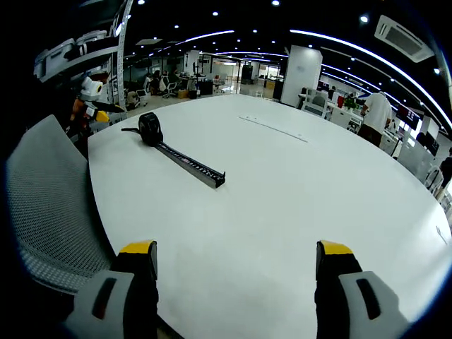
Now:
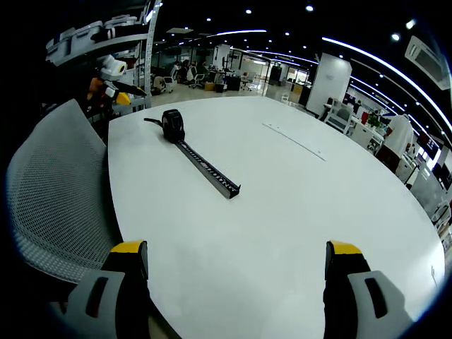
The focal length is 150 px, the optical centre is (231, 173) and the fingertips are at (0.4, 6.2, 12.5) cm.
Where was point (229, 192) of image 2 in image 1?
[214, 181]
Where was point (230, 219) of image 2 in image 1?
[219, 208]
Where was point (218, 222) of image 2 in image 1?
[207, 213]
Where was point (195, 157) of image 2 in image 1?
[175, 155]
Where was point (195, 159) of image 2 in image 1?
[176, 157]
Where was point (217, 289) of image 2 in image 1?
[219, 283]
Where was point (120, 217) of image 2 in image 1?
[106, 223]
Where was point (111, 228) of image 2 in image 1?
[99, 236]
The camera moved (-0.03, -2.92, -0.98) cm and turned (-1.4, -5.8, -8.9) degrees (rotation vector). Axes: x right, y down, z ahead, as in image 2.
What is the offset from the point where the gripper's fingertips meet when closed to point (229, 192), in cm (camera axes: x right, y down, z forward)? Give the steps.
Same point in image 1: (214, 181)
Lens distortion: small
Corrected for the turn = (214, 181) rotated by (1.4, 5.8, 8.9) degrees = (228, 176)
Shift in y = 176 - 192 = -16 px
Pixels from centre = 176 - 173 = 3 px
Depth = (focal length * move down - pixels from centre * move ahead) / shift = (150 * (-2.92) - 3 * (-0.98)) / (-16) = (-438 - (-2.94)) / (-16) = -435.06 / (-16) = 27.2 cm
Right of the camera = (x - centre x) * depth / focal length = (229 - 231) * 27.2 / 150 = -0.4 cm
Down from the camera = (y - centre y) * depth / focal length = (192 - 173) * 27.2 / 150 = 3.4 cm
From the fingertips = (right, down, depth) - fingertips = (-0.4, 3.4, 27.2) - (0.4, 6.2, 12.5) = (-0.8, -2.8, 14.7) cm
Between the fingers? no
